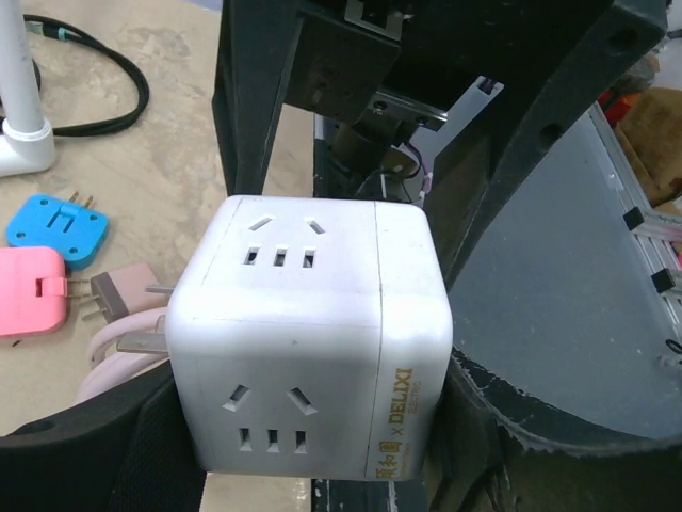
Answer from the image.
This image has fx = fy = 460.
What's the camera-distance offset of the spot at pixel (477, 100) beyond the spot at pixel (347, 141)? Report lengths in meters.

0.266 m

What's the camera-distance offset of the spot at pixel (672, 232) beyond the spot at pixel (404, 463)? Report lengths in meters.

0.602 m

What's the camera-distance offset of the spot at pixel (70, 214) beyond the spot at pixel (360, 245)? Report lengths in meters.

0.283 m

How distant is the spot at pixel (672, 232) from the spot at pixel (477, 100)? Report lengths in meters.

0.374 m

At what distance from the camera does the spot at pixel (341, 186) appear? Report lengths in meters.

0.532 m

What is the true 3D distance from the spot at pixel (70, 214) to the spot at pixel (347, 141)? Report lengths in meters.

0.273 m

